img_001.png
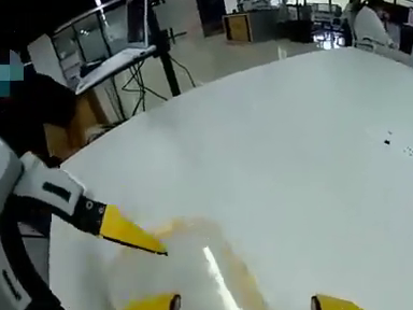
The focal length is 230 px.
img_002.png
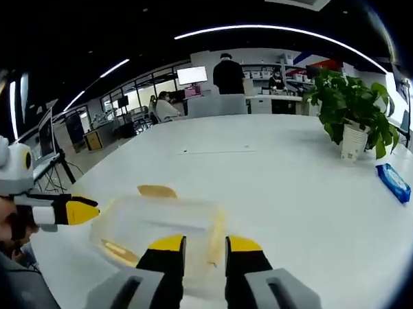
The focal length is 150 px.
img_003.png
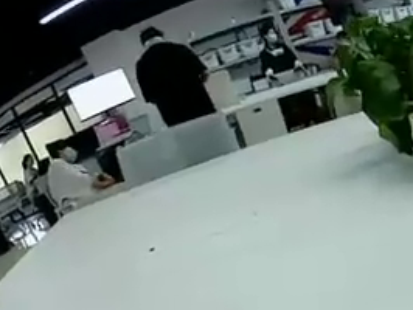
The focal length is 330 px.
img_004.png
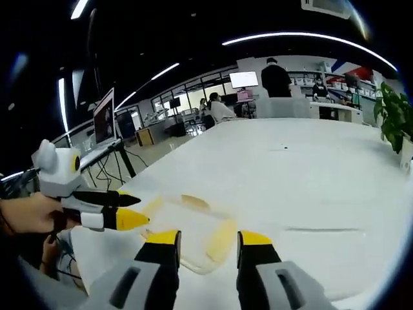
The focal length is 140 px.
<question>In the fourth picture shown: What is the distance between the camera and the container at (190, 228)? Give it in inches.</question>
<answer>8.1 inches.</answer>
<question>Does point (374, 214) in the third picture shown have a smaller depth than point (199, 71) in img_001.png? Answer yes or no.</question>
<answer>Yes.</answer>
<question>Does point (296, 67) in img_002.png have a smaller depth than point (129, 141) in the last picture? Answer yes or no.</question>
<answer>Yes.</answer>
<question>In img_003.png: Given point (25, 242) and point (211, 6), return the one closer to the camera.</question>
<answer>Point (25, 242).</answer>
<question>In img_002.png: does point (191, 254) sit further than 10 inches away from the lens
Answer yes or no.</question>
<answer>No.</answer>
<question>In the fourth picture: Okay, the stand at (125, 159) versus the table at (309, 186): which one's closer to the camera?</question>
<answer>The table.</answer>
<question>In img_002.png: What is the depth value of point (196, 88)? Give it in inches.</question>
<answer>112.3 inches.</answer>
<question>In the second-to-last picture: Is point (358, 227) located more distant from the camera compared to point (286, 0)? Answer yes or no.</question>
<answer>No.</answer>
